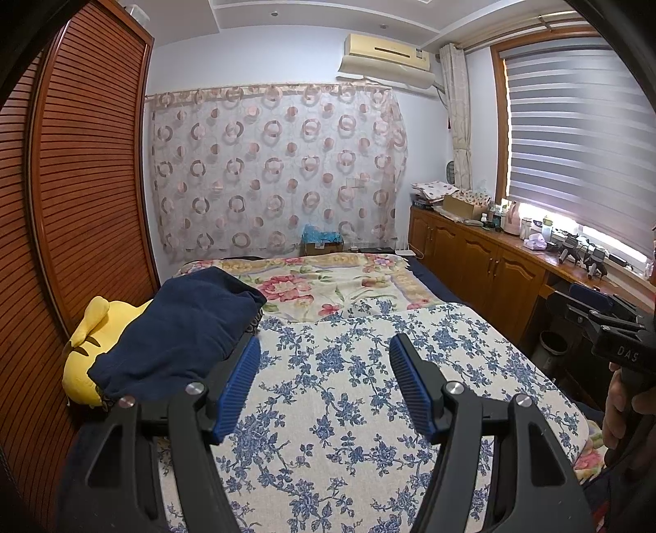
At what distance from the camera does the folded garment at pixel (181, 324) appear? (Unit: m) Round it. approx. 0.33 meters
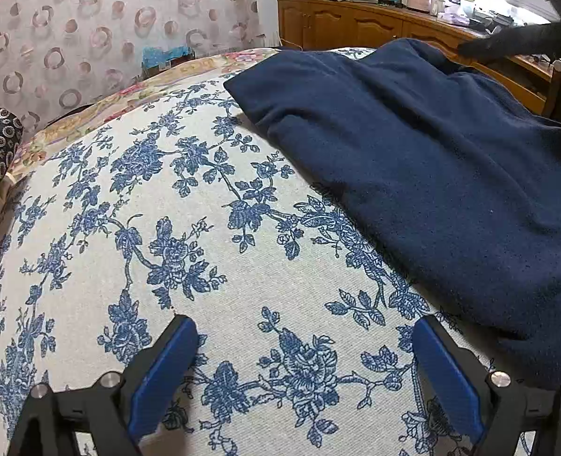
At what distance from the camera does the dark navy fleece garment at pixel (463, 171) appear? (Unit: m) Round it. approx. 0.15 meters
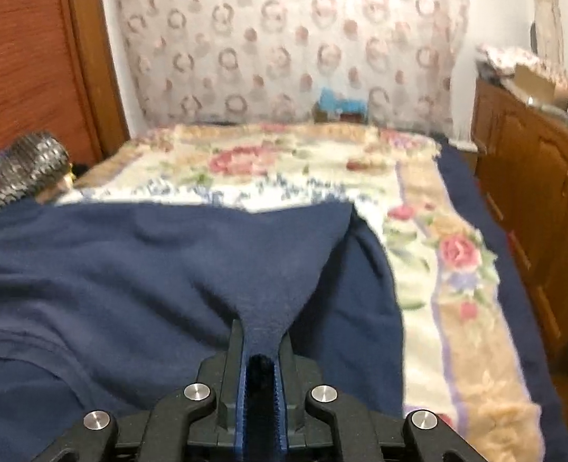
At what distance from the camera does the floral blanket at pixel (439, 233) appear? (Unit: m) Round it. approx. 0.77 meters
